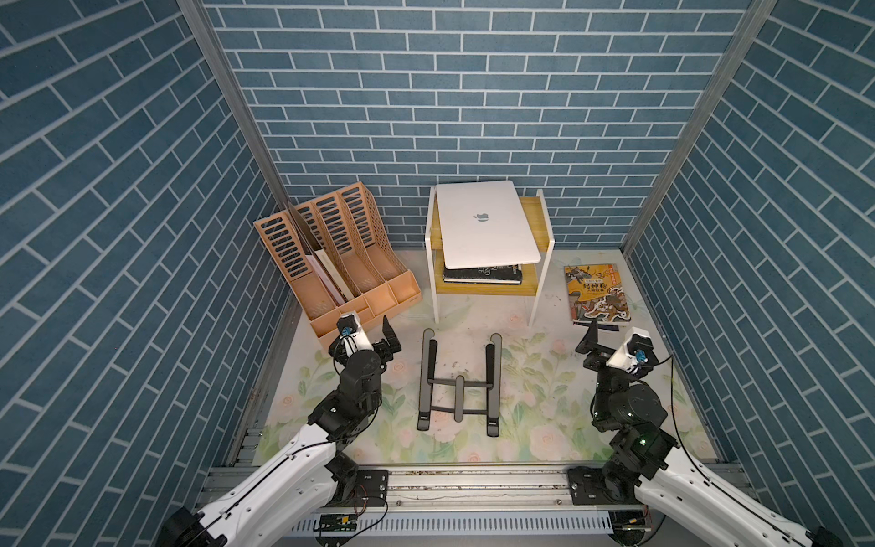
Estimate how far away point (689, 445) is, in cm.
81.5
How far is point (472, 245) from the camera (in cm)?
76.4
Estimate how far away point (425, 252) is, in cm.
78.7
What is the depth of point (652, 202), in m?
1.088
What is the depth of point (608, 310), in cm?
103.7
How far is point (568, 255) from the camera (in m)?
1.241
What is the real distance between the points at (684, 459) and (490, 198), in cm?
66.2
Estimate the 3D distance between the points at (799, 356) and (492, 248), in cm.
63.0
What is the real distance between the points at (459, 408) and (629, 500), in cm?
39.7
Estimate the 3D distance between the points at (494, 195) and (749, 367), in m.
0.711
